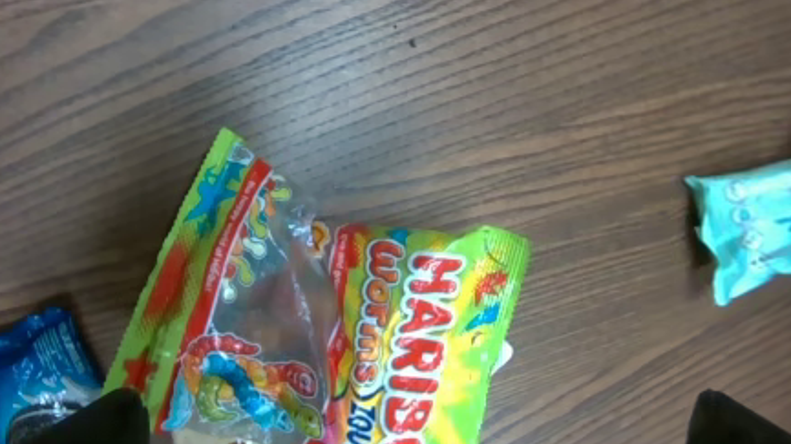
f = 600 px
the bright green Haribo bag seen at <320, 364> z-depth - 267 millimetres
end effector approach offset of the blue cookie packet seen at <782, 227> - 276 millimetres
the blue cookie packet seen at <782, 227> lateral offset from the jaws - 247 millimetres to the right
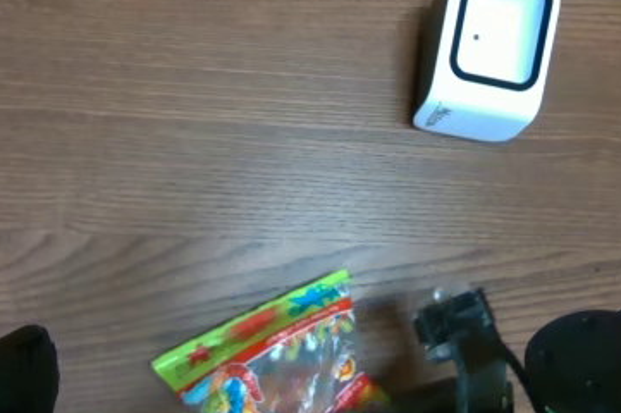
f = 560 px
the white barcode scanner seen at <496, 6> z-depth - 416 millimetres
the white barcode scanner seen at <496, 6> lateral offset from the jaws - 114 millimetres to the right
